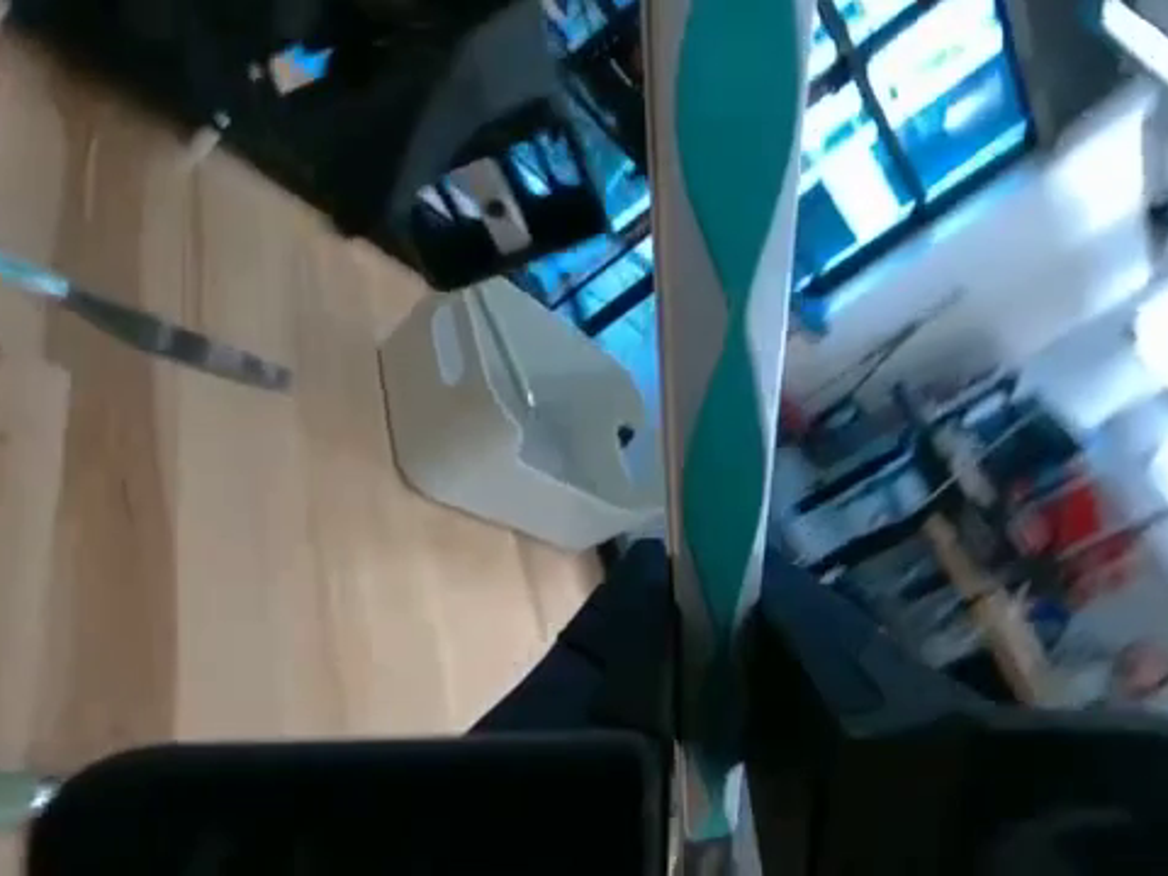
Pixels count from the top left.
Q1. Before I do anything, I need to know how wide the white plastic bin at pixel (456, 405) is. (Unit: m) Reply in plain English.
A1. In reality, the white plastic bin at pixel (456, 405) is 0.202 m wide.

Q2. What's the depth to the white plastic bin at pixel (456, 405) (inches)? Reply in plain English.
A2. Looking through the camera, the white plastic bin at pixel (456, 405) is about 16.9 in away.

